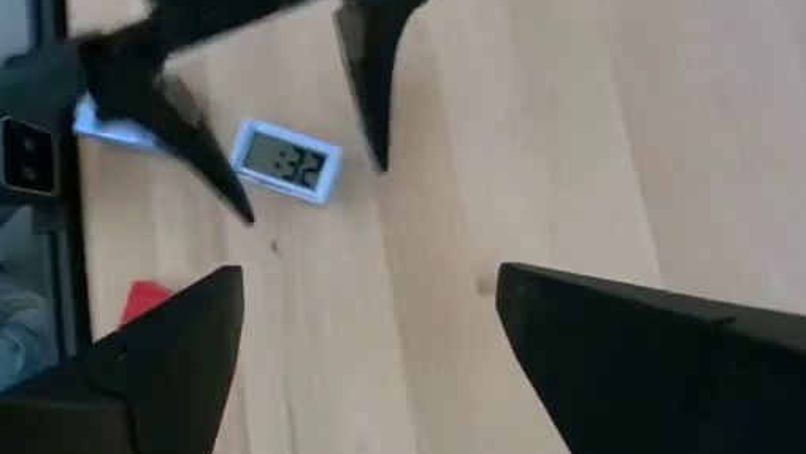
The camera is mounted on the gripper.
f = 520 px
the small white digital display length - 6.4 cm
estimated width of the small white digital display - 3.6 cm
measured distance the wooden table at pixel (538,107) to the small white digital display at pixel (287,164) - 14.6 cm
